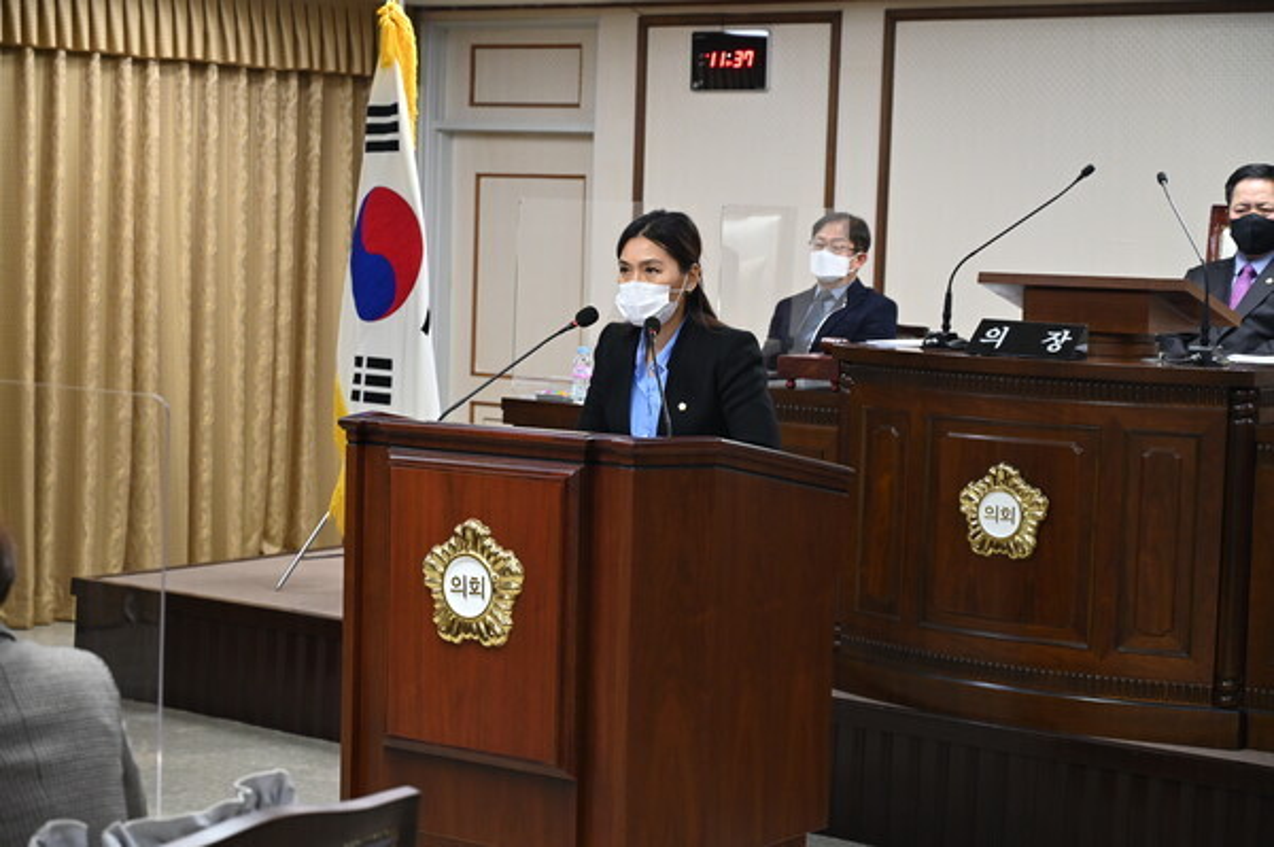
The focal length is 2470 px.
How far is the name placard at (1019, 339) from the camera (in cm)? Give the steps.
Edge pixels: (971, 336), (1087, 341)
True size ≈ 28.9 cm
Size in the image = sqrt((1087 - 971)^2 + (341 - 336)^2) = 116 px
Depth = focal length * true size / size in the image = 2470 * 28.9 / 116 = 615.4 cm
